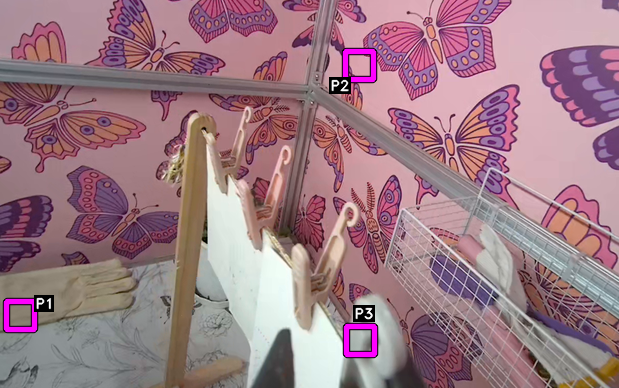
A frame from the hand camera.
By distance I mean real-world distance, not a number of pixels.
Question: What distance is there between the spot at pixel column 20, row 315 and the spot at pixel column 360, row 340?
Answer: Approx. 79.9 centimeters.

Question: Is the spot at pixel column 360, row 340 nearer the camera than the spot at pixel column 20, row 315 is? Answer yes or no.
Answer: Yes.

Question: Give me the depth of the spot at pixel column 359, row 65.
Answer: Approx. 73.0 centimeters.

